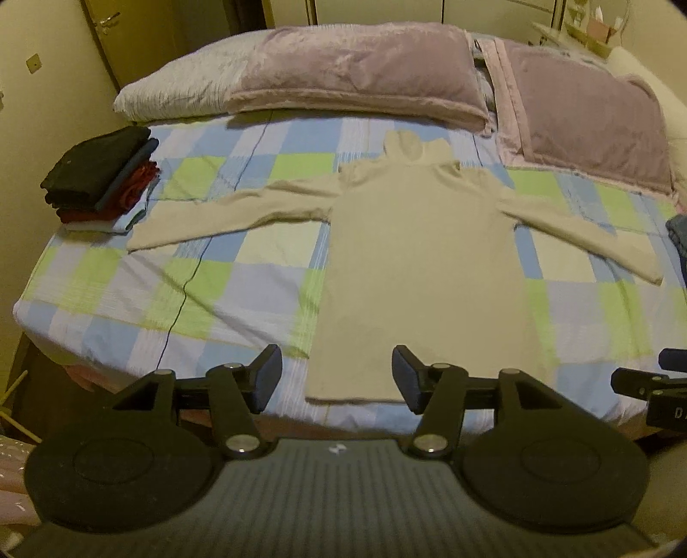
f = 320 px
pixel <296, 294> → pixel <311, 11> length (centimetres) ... 208
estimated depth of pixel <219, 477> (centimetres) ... 5
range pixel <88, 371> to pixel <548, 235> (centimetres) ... 104
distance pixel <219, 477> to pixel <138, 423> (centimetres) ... 3
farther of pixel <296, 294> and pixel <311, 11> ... pixel <311, 11>
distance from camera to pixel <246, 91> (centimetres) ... 74
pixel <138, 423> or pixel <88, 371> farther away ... pixel <88, 371>
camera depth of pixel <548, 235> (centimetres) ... 56
